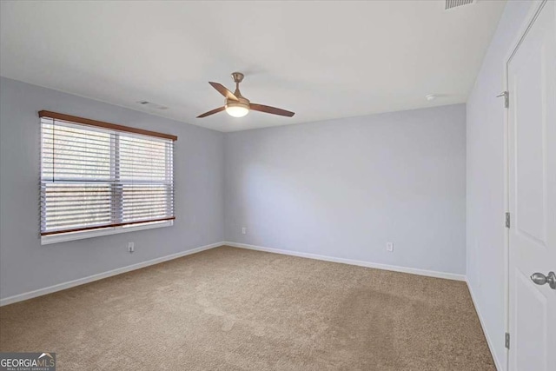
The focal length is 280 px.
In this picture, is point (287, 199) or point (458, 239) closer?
point (458, 239)

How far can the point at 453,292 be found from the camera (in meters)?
3.31

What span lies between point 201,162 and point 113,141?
170 cm

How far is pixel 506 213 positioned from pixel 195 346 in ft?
7.92

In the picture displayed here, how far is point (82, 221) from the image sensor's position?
3584 millimetres

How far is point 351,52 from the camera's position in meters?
2.38

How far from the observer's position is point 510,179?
64.0 inches

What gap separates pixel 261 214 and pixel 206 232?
116cm

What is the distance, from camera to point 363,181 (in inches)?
175

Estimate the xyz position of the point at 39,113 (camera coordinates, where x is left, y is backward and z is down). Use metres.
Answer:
(2.78, -3.22, -0.84)

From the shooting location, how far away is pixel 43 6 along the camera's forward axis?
5.95 feet

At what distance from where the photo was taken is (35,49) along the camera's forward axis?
2.39m

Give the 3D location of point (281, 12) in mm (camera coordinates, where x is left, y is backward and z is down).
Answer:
(-20, -1846, -1153)

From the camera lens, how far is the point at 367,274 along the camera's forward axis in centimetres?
404

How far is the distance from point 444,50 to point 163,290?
3.86 metres

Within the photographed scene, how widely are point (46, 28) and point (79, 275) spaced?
2922 millimetres

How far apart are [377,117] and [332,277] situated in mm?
2529

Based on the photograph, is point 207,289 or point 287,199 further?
point 287,199

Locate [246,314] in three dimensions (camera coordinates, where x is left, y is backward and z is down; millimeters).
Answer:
(318, -2773, 1297)

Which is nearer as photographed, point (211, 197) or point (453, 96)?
point (453, 96)

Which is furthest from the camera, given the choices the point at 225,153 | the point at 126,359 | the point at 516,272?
the point at 225,153

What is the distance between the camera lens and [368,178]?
4395 mm

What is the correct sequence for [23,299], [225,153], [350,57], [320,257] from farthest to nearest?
[225,153] > [320,257] > [23,299] > [350,57]
